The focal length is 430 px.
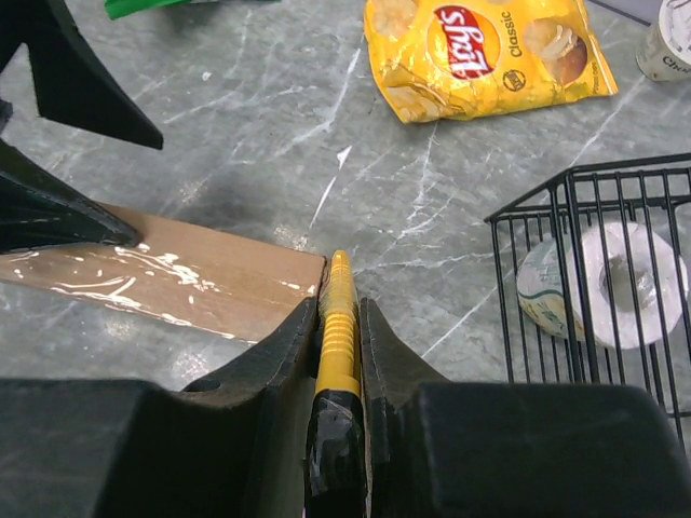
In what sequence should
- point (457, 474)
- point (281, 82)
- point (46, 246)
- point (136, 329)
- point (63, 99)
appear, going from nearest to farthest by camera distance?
point (457, 474)
point (46, 246)
point (63, 99)
point (136, 329)
point (281, 82)

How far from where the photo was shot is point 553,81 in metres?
0.44

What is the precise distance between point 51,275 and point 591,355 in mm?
338

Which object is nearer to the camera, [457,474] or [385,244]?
[457,474]

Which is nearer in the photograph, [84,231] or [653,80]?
[84,231]

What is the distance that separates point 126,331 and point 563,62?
1.755 feet

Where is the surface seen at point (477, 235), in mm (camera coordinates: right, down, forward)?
(131, -22, 448)

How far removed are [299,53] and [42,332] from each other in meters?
0.40

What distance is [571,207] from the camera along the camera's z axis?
0.28 metres

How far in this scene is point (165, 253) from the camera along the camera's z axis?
254 mm

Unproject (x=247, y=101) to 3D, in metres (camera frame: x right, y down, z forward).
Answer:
(-0.116, -0.169, 0.463)

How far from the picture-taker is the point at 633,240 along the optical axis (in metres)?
0.33

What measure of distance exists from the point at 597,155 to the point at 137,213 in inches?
17.87

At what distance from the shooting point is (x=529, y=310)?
405mm

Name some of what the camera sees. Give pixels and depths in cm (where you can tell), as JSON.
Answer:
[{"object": "round white cup", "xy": [605, 286], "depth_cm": 33.0}, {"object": "black wire basket", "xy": [583, 194]}]

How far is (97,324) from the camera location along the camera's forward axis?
43.4cm

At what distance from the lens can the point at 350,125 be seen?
0.46m

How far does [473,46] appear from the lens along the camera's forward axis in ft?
1.45
